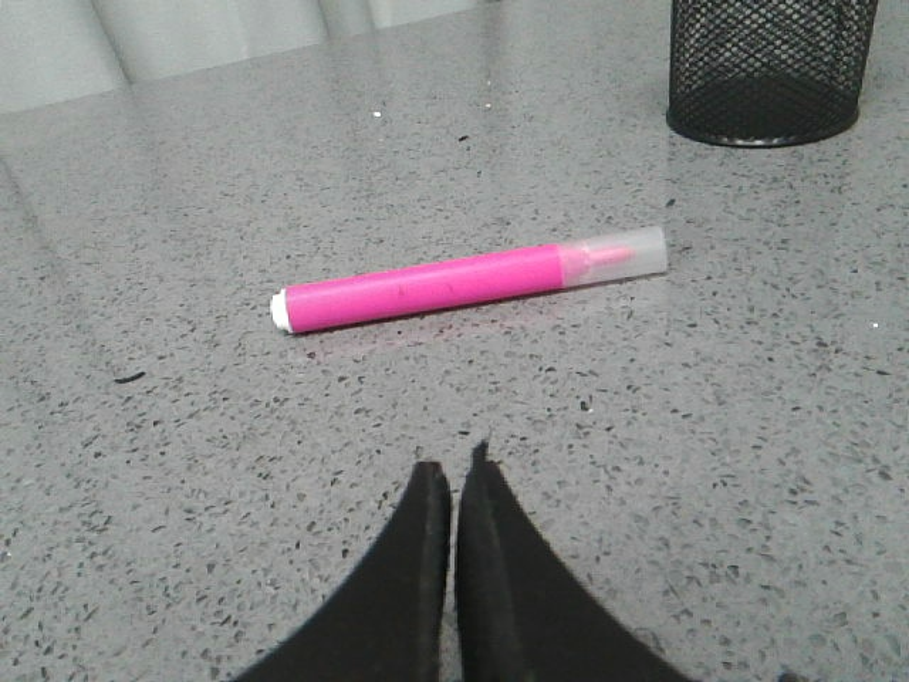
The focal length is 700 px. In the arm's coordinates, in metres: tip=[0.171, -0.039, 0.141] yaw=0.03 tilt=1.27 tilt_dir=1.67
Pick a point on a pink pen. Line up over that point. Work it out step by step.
Pink pen: pixel (455, 284)
Where the gripper would land: (493, 637)
Gap right in the picture ≈ -0.007 m
Gap up in the picture ≈ 0.114 m
Picture right, in the arm's axes = (cos(yaw), sin(yaw)) = (cos(0.03), sin(0.03)) = (1.000, 0.030)
Picture up, in the arm's axes = (-sin(yaw), cos(yaw)) = (-0.030, 1.000)
Move = gap right × picture right + gap up × picture up = -0.007 × (1.000, 0.030) + 0.114 × (-0.030, 1.000) = (-0.010, 0.114) m
Target = tip + move = (0.171, -0.039) + (-0.010, 0.114) = (0.161, 0.075) m
Length of the move = √((-0.010)² + 0.114²) = 0.114 m
Lined up already (within 0.02 m)? 0.114 ≥ 0.02, so no
